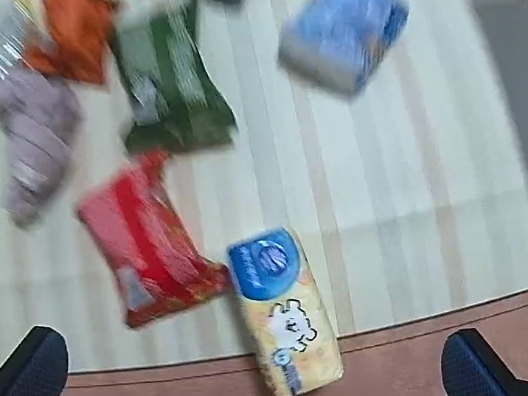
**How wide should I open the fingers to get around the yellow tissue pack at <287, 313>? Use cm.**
Something like 4.5cm.

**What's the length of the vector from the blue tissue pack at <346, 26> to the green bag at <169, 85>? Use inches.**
Roughly 5.1in in a straight line.

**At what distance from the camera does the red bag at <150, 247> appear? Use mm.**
Close to 287mm.

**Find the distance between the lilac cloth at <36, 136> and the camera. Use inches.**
12.3in from the camera.

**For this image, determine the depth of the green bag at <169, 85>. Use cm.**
Maybe 29.7cm.

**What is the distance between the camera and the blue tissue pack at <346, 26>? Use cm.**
Roughly 29.7cm.

